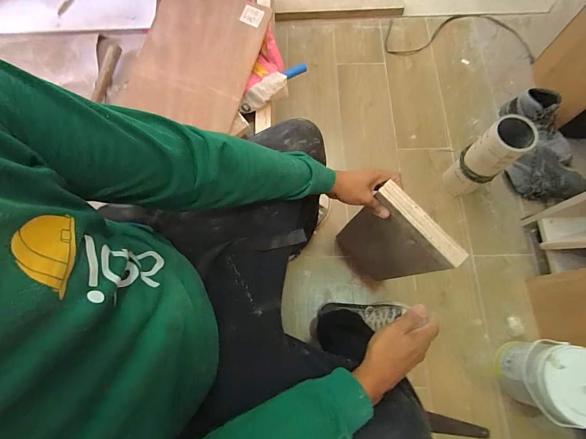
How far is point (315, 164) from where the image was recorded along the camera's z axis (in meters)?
0.533

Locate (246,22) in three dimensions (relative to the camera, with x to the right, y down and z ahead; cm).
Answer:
(-10.4, -43.6, 68.0)

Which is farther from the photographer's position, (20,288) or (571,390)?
(571,390)

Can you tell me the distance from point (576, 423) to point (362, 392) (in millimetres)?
684

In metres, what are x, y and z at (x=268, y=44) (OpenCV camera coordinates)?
(-0.057, -0.408, 0.717)

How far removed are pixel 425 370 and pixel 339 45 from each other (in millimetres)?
1269

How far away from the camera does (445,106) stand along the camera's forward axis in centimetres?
123.5

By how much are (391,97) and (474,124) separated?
1.111 ft

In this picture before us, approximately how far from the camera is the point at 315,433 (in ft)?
1.247

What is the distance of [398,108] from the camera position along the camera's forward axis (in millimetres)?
1220

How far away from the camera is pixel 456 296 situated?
1002 millimetres

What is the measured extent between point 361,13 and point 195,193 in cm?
133.4

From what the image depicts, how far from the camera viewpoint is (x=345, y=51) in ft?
4.262

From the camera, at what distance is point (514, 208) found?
1093mm

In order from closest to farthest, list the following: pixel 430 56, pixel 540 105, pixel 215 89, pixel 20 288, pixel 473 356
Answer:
pixel 20 288, pixel 215 89, pixel 473 356, pixel 540 105, pixel 430 56

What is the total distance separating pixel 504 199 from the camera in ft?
3.620

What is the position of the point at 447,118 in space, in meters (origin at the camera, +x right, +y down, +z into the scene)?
(0.611, -0.399, 1.215)

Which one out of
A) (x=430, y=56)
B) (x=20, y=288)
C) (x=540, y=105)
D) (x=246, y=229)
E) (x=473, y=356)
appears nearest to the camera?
(x=20, y=288)

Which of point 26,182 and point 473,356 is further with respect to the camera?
point 473,356

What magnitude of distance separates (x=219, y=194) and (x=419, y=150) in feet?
3.132

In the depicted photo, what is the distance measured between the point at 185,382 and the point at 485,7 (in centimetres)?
185.8

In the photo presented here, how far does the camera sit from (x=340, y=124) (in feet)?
3.976
